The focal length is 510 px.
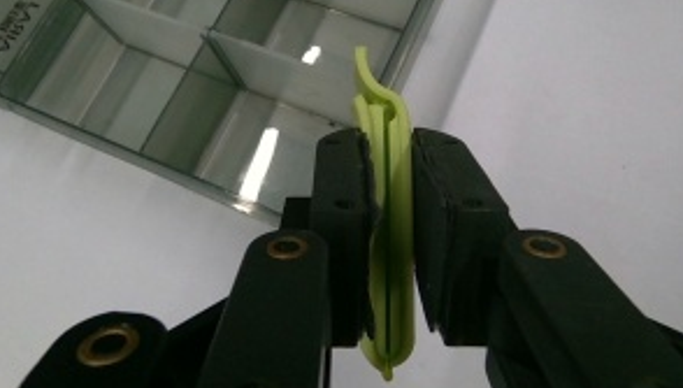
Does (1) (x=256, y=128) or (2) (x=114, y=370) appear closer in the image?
(2) (x=114, y=370)

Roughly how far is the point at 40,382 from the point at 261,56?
0.441 feet

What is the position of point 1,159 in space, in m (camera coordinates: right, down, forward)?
(-0.147, -0.015, 0.220)

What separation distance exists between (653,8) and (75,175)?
247mm

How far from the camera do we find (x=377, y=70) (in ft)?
0.669

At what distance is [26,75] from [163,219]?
0.074 metres

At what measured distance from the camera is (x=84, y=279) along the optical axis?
0.199 metres

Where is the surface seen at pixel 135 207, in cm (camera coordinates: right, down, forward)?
(-8.2, 0.5, 20.4)

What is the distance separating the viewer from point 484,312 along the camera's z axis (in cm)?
8.1

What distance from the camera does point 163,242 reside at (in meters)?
0.198

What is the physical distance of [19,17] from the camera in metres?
0.217

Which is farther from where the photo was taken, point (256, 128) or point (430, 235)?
point (256, 128)

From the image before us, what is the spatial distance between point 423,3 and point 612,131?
0.285 ft

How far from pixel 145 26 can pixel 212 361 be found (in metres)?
0.172

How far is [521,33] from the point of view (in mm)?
201

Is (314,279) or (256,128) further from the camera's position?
(256,128)

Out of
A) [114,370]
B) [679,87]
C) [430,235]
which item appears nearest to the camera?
[114,370]

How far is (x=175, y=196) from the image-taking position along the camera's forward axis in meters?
0.203

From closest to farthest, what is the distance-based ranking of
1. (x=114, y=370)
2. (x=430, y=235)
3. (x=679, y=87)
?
(x=114, y=370) → (x=430, y=235) → (x=679, y=87)

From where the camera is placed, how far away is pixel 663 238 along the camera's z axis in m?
0.172

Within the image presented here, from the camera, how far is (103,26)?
0.689 feet

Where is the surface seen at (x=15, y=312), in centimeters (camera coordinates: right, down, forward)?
(-12.7, 4.6, 20.0)

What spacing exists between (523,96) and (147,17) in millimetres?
144
